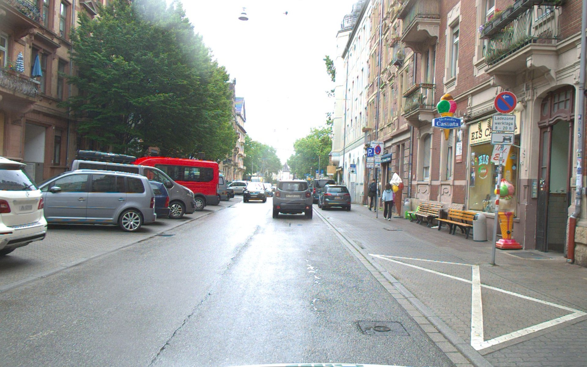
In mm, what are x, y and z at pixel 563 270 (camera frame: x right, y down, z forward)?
(4782, 1539, 8904)

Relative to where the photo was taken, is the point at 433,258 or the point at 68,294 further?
the point at 433,258

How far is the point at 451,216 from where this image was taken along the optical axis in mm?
17656

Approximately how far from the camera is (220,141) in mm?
53116

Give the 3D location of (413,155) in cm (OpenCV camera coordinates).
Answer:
(554, -114, 2367)

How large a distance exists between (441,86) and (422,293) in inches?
563

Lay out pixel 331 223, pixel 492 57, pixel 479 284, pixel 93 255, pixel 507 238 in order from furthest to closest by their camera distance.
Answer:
pixel 331 223
pixel 492 57
pixel 507 238
pixel 93 255
pixel 479 284

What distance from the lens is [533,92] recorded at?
1207 centimetres

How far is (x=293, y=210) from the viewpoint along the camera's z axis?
21244 mm

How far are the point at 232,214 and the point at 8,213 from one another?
15.4m

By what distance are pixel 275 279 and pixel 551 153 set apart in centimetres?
762

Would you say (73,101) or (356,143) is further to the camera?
(356,143)

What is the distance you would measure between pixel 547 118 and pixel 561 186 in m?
1.70

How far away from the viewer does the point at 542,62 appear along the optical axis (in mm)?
11020

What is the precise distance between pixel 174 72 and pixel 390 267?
22.1 meters

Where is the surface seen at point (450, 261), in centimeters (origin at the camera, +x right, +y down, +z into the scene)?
(307, 155, 993)

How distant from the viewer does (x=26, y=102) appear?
80.7 feet

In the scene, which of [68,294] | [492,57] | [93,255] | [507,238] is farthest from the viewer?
[492,57]

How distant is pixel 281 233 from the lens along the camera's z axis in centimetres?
1496

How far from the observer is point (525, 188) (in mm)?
12320

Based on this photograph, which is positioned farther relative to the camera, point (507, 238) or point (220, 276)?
point (507, 238)

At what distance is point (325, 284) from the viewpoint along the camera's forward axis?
7456 millimetres

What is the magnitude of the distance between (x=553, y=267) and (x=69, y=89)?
30.1 m
